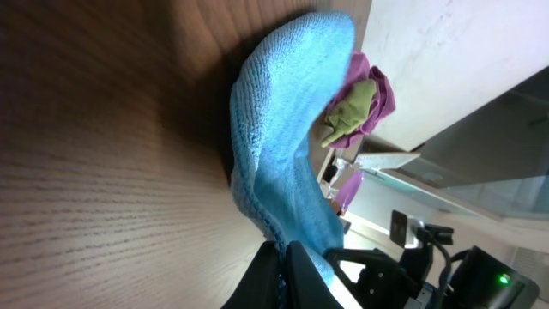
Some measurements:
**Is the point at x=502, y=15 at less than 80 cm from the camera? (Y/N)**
Y.

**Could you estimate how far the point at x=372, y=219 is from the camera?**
~313.8 cm.

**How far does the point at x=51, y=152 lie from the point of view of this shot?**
~7.7 cm.

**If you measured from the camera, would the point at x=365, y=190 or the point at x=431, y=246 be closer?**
The point at x=431, y=246.

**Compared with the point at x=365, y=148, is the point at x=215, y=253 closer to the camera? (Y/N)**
Y.

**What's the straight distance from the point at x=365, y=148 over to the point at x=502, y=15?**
~115.5 cm.

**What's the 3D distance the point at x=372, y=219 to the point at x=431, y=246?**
~302.0 cm.

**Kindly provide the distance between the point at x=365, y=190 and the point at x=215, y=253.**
~309.5 cm.

